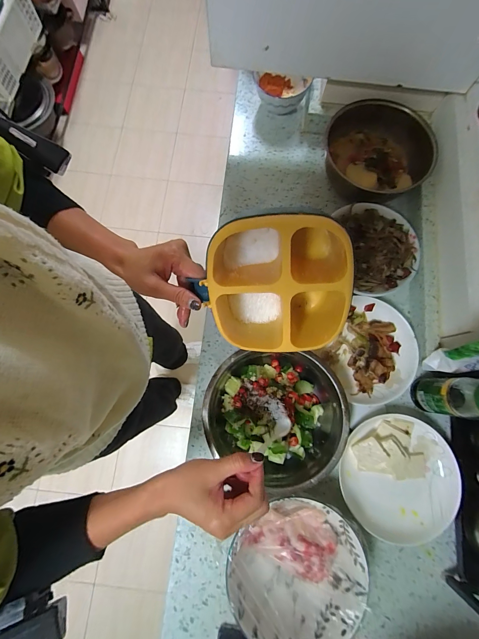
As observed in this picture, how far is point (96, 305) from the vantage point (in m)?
0.28

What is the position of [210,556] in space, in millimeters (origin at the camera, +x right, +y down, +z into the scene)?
(-42, 348, 415)

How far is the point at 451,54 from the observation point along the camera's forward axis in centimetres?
42.1

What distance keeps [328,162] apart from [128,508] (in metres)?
0.57

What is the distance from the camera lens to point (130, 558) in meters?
1.14

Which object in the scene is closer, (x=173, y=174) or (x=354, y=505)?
(x=354, y=505)

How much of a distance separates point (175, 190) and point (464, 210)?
136.3 cm

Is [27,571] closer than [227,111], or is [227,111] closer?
[27,571]

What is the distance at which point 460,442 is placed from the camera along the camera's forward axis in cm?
45.1

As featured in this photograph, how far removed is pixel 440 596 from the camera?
0.40 metres

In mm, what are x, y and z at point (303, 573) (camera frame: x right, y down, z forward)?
(86, 339, 377)

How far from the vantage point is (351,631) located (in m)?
0.35

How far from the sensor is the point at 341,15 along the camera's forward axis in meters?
0.38

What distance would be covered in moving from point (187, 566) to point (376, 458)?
318mm

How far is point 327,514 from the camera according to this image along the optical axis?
39.3 centimetres

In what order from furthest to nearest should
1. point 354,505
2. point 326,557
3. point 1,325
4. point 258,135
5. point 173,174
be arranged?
point 173,174, point 258,135, point 354,505, point 326,557, point 1,325

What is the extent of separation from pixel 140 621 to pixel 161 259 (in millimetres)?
1533

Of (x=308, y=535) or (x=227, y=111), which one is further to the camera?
(x=227, y=111)

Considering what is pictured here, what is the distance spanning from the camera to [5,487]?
0.621 ft

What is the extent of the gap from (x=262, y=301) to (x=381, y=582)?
44.4 cm

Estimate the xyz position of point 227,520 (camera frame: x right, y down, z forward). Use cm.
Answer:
(-1.1, 17.6, 24.8)

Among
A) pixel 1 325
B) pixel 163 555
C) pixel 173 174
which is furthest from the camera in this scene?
pixel 173 174

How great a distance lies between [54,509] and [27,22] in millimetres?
1856
